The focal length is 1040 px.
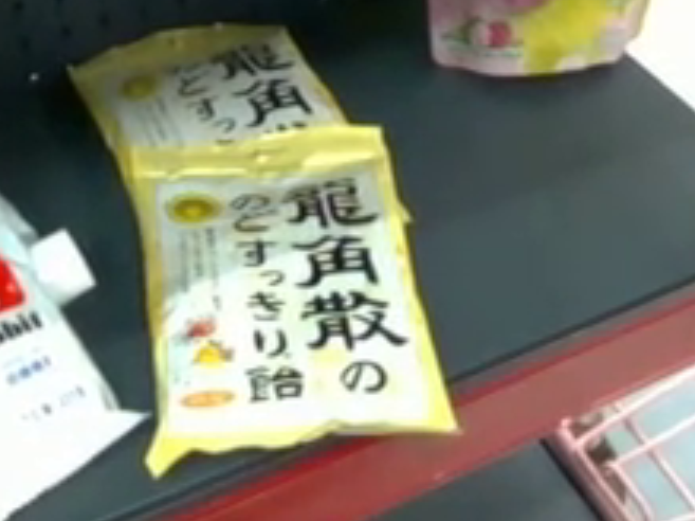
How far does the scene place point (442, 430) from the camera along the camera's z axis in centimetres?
43.8

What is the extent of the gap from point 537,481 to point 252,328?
1.636 feet

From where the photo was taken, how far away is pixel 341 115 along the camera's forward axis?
0.57 m

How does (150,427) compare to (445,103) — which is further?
(445,103)

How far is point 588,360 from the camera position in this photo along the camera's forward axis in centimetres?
50.5

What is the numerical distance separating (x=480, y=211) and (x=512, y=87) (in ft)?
0.36

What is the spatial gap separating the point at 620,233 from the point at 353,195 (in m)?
0.14

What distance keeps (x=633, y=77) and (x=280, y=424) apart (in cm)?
34.1

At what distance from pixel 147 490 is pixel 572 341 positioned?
21.1cm

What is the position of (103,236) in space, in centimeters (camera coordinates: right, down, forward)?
(-12.2, -1.1, 51.1)

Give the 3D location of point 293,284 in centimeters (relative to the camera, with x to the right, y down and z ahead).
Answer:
(-2.5, 1.2, 47.4)

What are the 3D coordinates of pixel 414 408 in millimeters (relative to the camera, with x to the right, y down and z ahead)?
(27, 62, 437)

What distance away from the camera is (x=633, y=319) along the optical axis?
511mm

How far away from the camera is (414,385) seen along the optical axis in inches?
17.46

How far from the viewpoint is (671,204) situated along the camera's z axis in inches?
22.26

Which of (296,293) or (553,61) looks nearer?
(296,293)

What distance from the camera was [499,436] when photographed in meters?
0.49

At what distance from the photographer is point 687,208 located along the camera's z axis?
1.851ft

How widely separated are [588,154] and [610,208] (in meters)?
0.04

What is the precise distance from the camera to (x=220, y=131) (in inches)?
21.66

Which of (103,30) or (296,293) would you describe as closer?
(296,293)
